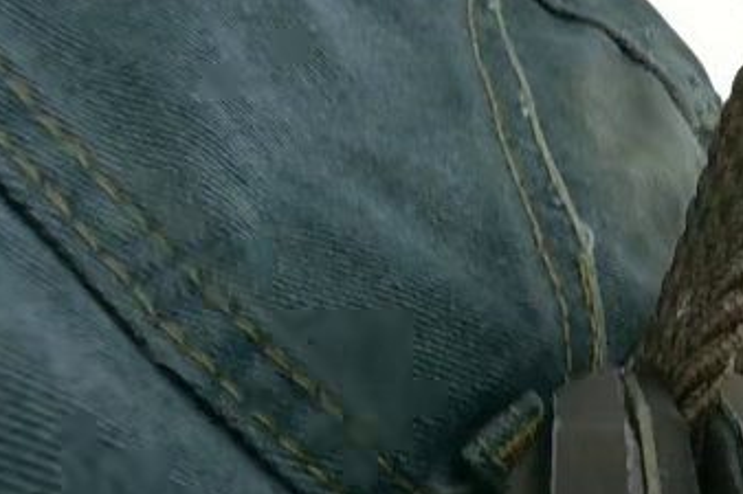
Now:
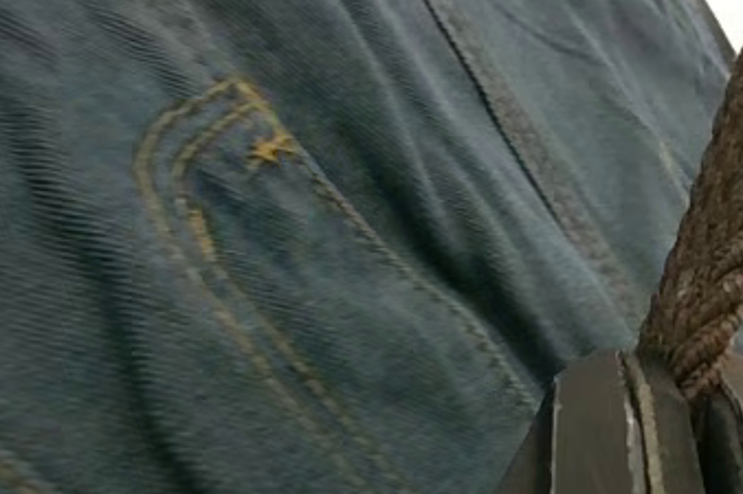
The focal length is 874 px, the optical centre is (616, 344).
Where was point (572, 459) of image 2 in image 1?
on the gripper
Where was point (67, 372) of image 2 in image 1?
out of view
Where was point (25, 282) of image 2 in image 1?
out of view
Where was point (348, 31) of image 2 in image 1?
out of view
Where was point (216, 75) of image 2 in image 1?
out of view
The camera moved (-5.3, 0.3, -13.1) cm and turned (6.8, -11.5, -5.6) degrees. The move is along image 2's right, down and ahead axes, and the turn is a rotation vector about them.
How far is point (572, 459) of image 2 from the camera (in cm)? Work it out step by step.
Same point in image 1: it moves with the camera, so can't triangulate
Estimated depth: about 6.7 cm
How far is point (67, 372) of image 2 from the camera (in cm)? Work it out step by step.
Same point in image 1: out of view, so can't triangulate
Estimated depth: about 12.6 cm
